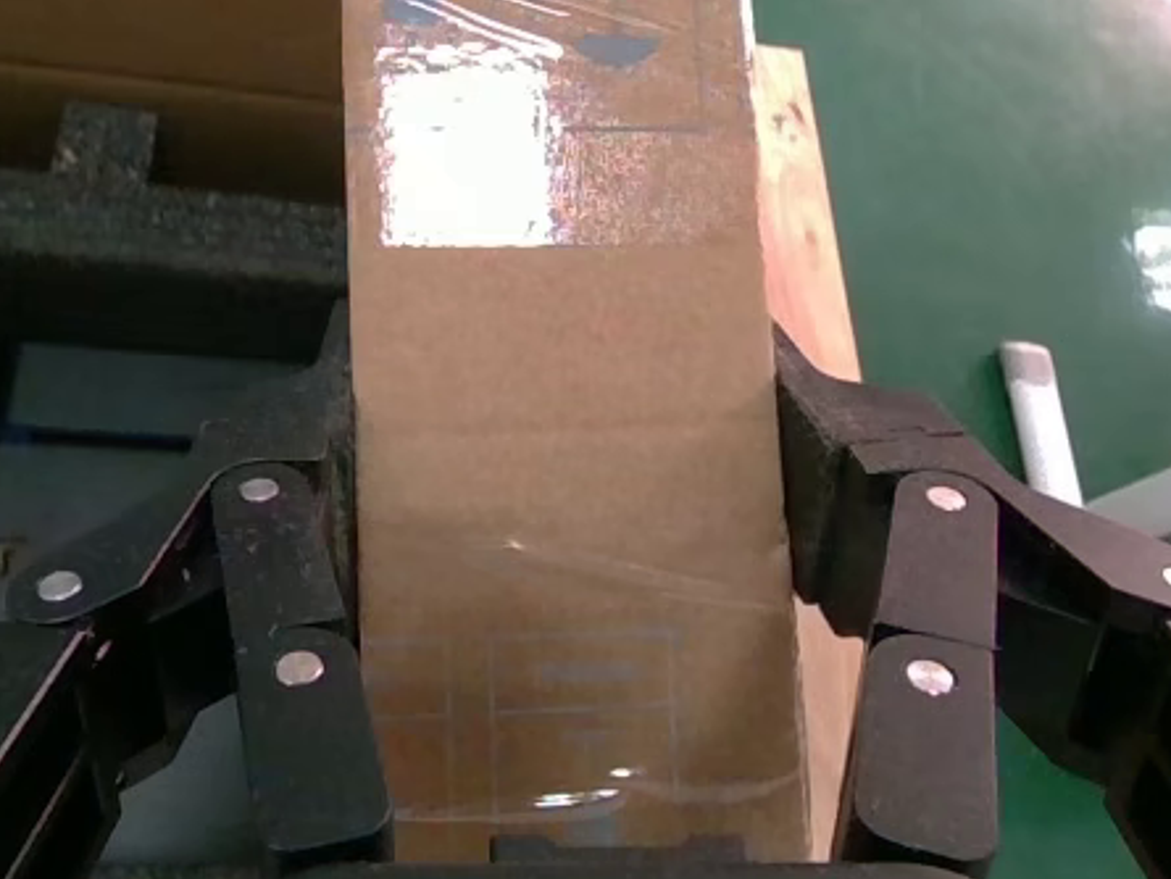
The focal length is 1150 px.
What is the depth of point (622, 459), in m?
0.141
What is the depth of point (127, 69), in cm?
48.4
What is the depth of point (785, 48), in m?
1.408
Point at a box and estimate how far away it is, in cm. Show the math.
Location: (567, 469)
Edge pixels: (350, 295), (762, 268)
Size in pixels = √((762 - 350)² + (295 - 268)²) = 413 px
True size ≈ 5.1 cm
Distance from the camera = focal length · true size / size in pixels = 1150 · 5.1 / 413 = 14.2 cm
